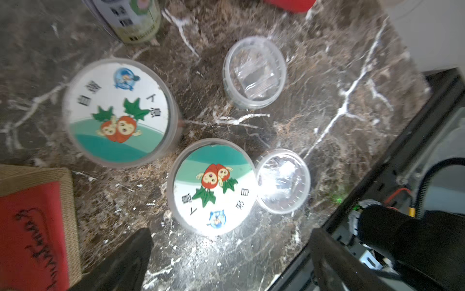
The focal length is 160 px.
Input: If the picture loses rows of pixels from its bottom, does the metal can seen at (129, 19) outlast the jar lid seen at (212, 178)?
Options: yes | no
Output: yes
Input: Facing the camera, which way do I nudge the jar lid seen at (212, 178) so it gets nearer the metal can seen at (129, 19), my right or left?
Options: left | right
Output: right
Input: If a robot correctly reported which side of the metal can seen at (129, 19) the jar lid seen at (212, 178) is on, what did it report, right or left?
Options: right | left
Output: right
